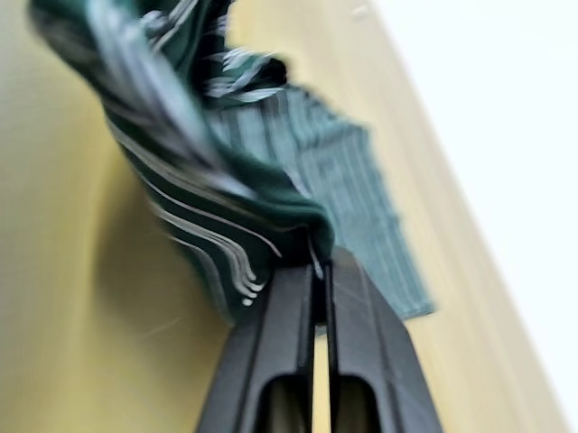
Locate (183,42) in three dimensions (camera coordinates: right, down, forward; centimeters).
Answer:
(-5.6, -9.5, 13.7)

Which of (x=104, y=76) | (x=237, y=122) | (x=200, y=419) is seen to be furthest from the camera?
(x=237, y=122)

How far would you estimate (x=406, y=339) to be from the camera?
0.195ft

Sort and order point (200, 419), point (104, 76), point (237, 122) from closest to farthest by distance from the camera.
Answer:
point (200, 419) < point (104, 76) < point (237, 122)

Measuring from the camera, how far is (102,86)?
0.073 m

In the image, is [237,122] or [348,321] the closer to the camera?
[348,321]

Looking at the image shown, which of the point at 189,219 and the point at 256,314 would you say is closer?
the point at 256,314

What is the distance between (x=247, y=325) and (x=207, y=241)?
0.046 m

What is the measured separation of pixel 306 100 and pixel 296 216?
10.66 inches

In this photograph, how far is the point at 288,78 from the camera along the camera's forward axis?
0.293 metres

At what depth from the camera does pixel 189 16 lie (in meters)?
0.129

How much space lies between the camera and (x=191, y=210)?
0.091 metres

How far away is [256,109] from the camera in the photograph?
0.260 m

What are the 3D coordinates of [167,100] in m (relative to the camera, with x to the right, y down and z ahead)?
(-0.035, -0.036, 0.074)

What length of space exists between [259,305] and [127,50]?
71 mm

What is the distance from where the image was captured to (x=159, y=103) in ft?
0.243

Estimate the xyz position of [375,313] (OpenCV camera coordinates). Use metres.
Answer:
(0.018, 0.018, 0.063)

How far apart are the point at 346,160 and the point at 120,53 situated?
0.889 ft

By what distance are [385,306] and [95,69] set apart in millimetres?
93

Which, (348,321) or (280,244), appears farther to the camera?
(280,244)

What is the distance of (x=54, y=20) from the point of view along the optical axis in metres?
0.064

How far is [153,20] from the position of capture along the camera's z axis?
0.112 metres

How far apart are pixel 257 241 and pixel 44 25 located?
78mm
